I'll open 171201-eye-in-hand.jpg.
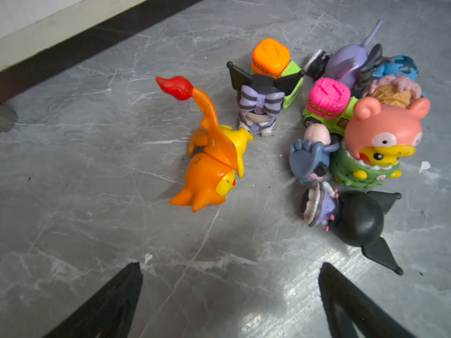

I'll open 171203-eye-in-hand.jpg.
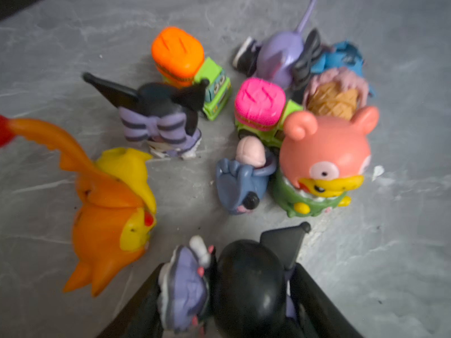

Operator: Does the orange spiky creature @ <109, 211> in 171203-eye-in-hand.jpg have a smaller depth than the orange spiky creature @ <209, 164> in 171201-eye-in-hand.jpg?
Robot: Yes
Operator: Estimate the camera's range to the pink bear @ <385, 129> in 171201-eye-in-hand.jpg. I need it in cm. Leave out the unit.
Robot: 11.2
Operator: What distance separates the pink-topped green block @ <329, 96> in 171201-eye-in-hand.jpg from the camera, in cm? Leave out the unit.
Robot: 14.4
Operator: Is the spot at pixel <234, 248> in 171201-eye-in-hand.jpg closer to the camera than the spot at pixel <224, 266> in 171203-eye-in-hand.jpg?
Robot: No
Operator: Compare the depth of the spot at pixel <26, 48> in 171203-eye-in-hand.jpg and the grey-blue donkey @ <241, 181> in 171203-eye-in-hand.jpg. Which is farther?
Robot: spot at pixel <26, 48> in 171203-eye-in-hand.jpg
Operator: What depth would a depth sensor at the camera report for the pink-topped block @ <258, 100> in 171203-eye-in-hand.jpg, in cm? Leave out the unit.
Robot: 11.1
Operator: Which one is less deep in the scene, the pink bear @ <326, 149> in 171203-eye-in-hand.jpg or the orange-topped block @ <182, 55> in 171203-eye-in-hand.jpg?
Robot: pink bear
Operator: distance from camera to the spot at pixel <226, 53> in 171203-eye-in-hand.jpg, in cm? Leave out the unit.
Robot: 15.3
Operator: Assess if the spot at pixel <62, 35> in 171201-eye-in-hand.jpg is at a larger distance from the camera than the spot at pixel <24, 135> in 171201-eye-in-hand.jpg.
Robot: No
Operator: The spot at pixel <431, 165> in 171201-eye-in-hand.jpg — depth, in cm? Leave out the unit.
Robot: 16.5
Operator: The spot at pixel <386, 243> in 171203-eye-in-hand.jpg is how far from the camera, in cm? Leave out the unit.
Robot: 13.5
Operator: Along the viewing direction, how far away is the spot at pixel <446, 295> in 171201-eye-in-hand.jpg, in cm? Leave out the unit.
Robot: 14.2
